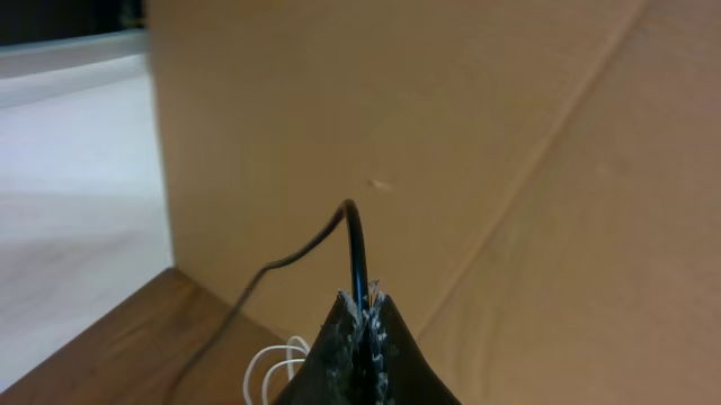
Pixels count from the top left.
- Can you tell how far pixel (263,63) is from the camera?
[a] 13.7 in
[b] 27.9 in
[c] 9.6 in
[d] 19.5 in
- [a]
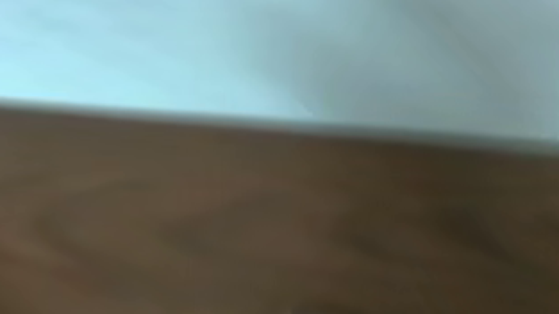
- Can you tell how far pixel (381,41) is from the camera?
[a] 30.1 in
[b] 15.6 in
- [b]
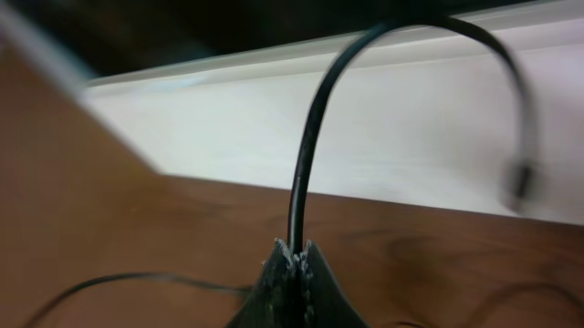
- Can you tell how far pixel (130,205) is from the camera?
[a] 38.8 in
[b] 55.2 in
[c] 78.7 in
- [a]
